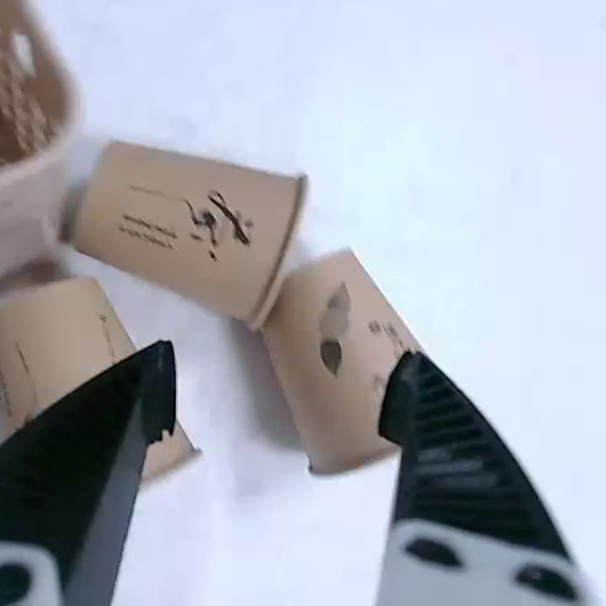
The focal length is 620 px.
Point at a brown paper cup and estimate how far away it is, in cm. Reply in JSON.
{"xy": [199, 227], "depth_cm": 24.7}
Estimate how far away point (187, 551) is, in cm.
28.4
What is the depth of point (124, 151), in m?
0.263
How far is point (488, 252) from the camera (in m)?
0.337
